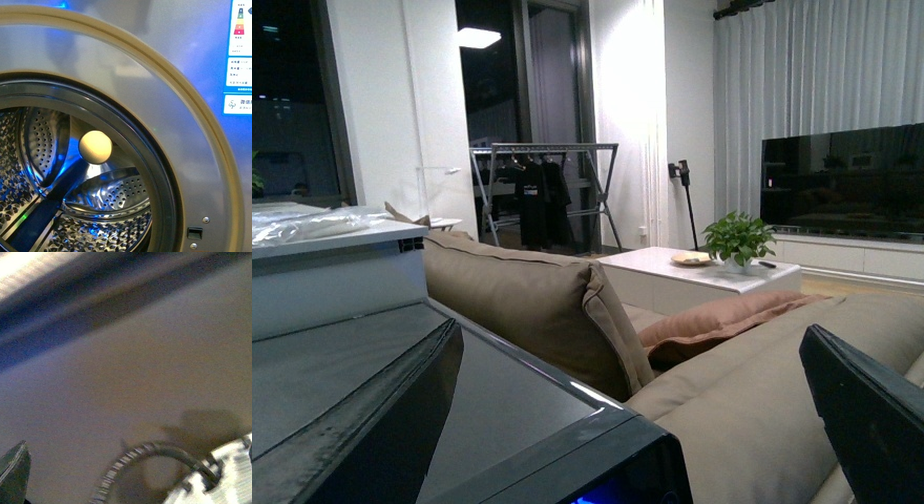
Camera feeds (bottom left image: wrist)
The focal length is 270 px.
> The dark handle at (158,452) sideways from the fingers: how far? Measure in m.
0.028 m right or so.
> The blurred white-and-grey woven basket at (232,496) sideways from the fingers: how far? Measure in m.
0.119 m right or so.
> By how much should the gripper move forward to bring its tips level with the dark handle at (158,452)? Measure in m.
It's 0.078 m.
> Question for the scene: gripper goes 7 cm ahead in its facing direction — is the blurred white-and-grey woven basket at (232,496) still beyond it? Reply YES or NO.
YES
